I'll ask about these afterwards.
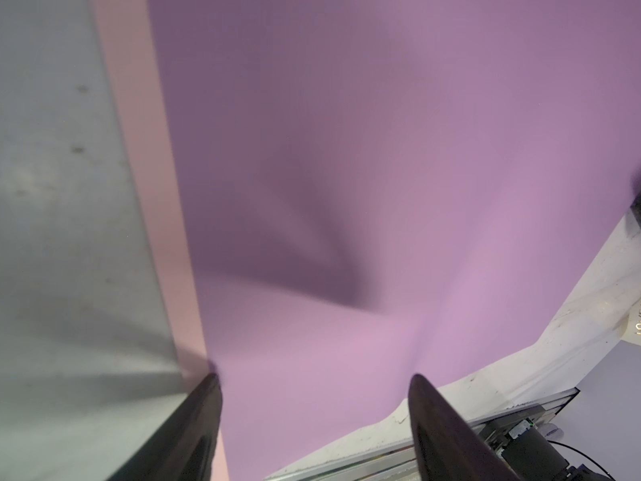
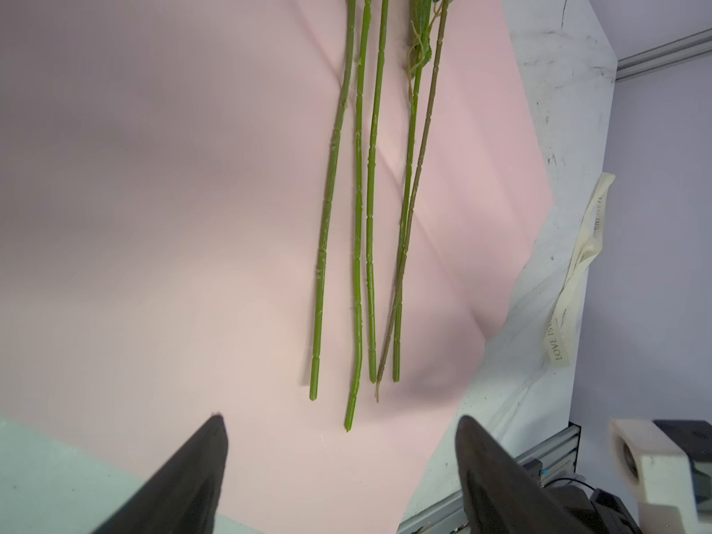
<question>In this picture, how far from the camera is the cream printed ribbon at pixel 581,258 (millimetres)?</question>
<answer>586 mm</answer>
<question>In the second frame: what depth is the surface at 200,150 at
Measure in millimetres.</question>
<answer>174 mm</answer>
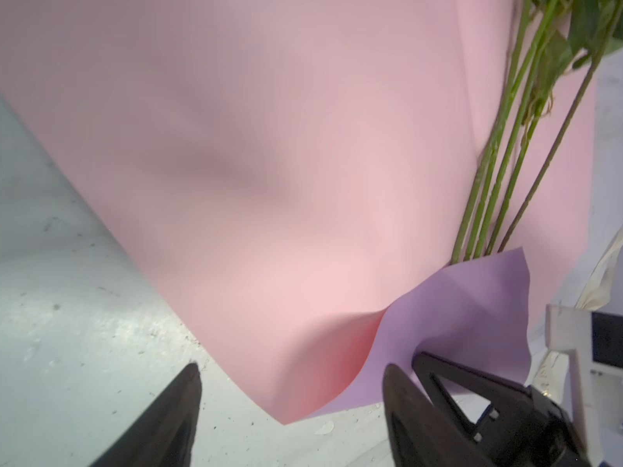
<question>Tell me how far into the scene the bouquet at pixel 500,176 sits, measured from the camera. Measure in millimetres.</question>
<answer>270 mm</answer>
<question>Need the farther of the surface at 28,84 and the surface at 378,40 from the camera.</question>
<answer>the surface at 378,40</answer>
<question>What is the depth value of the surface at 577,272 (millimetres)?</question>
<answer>469 mm</answer>
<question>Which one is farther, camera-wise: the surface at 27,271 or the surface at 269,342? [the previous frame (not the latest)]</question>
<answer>the surface at 269,342</answer>
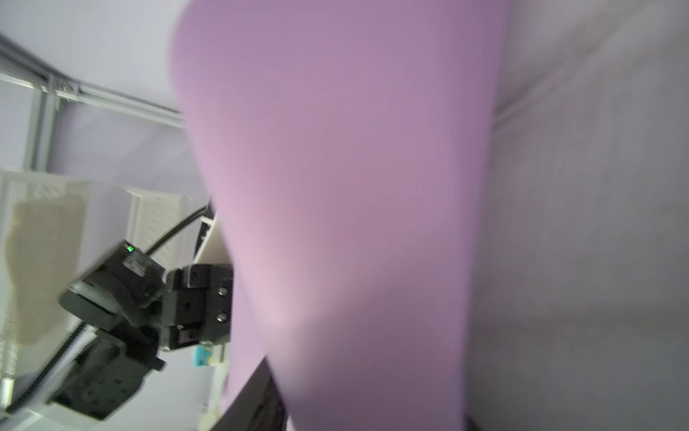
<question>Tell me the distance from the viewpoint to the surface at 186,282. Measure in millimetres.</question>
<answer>211 mm</answer>
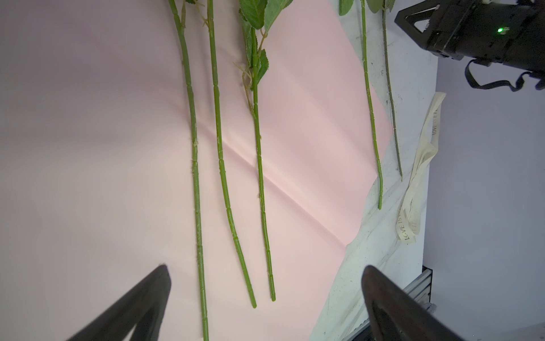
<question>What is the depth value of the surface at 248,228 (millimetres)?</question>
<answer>239 mm</answer>
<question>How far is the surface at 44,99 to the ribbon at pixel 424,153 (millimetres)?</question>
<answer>677 mm</answer>
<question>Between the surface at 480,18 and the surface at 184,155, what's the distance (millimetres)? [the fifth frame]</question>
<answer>395 mm</answer>
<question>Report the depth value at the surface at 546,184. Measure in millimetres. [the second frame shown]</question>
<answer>466 mm</answer>
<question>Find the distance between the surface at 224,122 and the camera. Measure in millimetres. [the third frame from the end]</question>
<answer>129 mm</answer>
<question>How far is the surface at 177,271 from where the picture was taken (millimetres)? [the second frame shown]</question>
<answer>172 mm</answer>
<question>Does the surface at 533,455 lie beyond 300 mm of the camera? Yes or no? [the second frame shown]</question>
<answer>yes</answer>
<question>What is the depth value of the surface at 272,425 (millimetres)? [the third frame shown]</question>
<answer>184 mm</answer>
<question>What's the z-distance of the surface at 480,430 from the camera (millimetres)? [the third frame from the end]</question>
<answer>209 mm</answer>
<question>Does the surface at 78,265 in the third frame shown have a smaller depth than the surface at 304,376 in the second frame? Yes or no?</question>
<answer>yes</answer>
